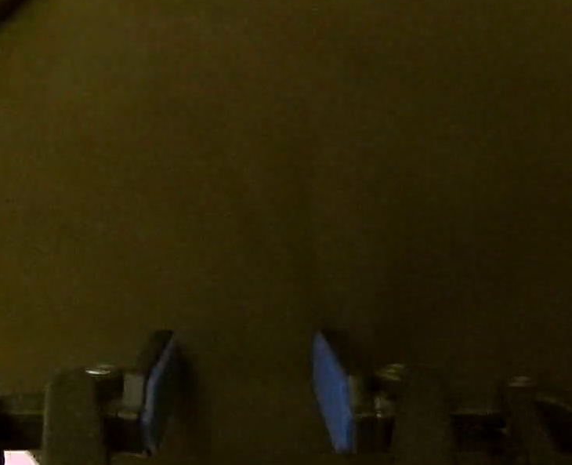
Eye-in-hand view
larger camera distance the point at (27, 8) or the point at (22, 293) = point at (27, 8)
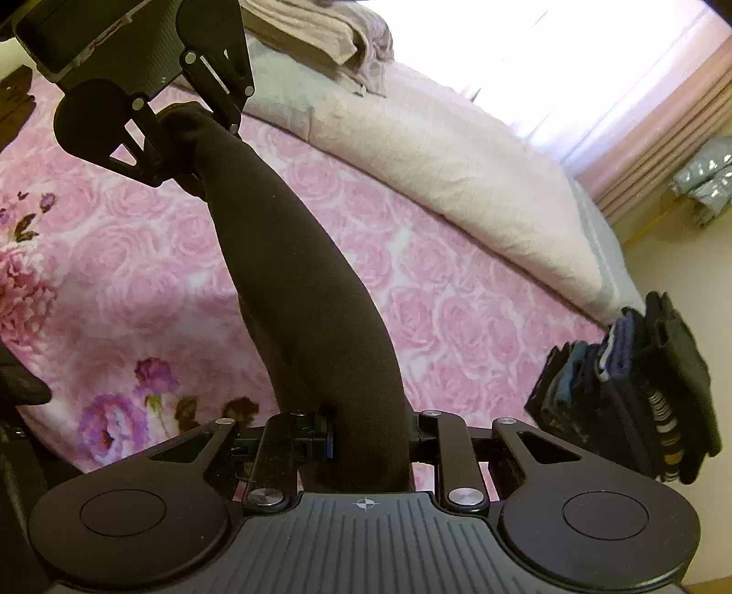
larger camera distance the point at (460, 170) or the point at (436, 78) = point at (436, 78)
